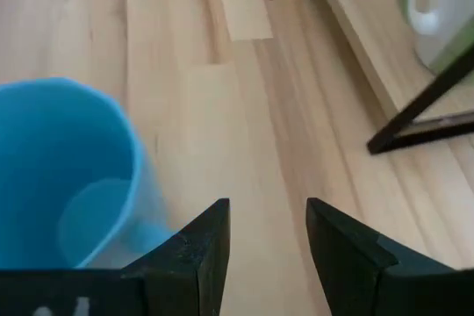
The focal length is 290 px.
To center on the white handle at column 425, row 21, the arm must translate right.
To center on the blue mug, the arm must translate left.
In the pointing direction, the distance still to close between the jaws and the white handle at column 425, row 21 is 0.102 metres.
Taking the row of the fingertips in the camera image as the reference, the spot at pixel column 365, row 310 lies below it.
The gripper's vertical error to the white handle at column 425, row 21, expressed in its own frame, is 0.075 metres up.
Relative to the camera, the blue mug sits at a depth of 0.188 metres.
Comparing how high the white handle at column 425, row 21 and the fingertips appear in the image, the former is higher.
